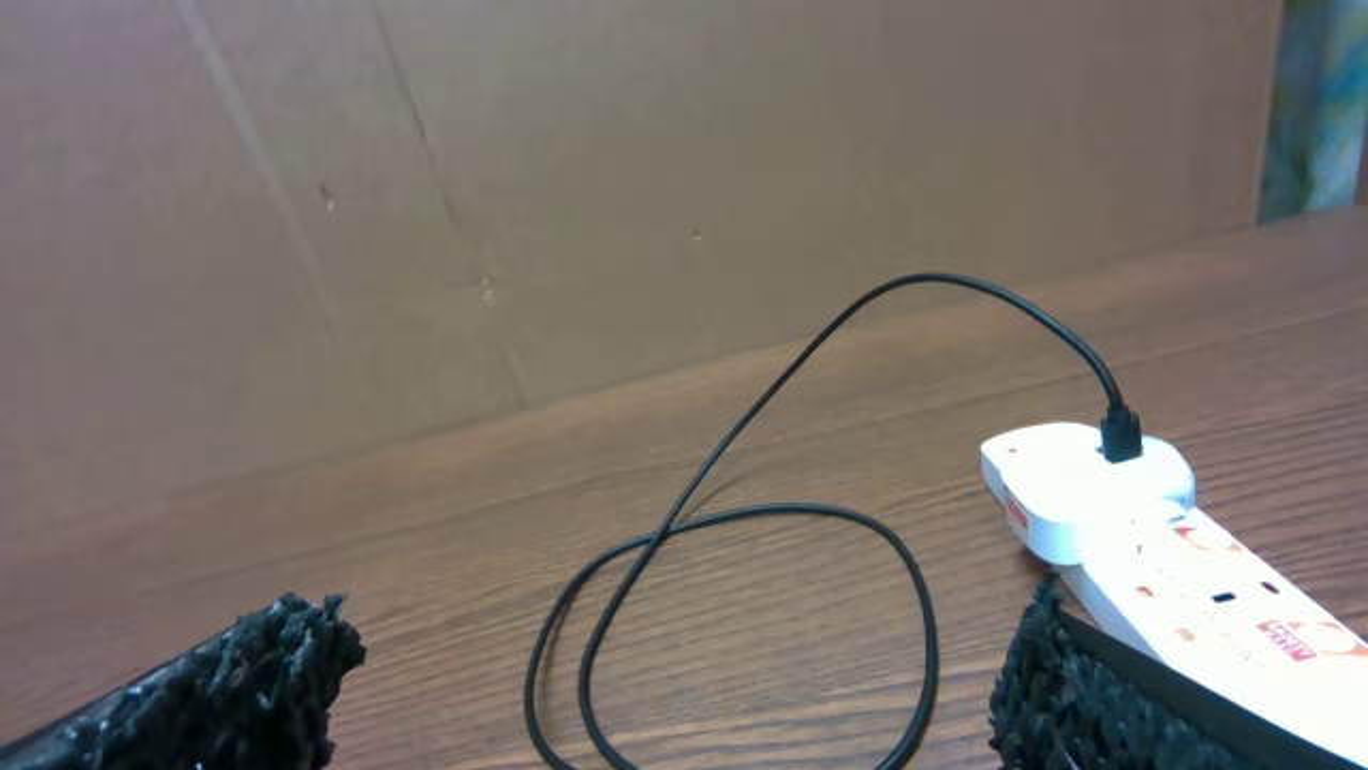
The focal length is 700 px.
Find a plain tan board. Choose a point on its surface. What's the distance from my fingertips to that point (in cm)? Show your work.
Where the fingertips would meet: pixel (676, 636), depth ≈ 9.5 cm
Plain tan board: pixel (719, 159), depth ≈ 57.1 cm
Forward = object depth - fingertip depth = 57.1 - 9.5 = 47.6 cm
Right of the fingertips ≈ 3.4 cm
Down from the fingertips ≈ -21.7 cm
Straight-line distance = √(forward² + right² + down²) = √(47.6² + 3.4² + (-21.7)²) = 52.4 cm
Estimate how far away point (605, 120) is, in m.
0.56
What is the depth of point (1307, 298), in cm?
46.9
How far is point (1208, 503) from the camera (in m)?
0.33
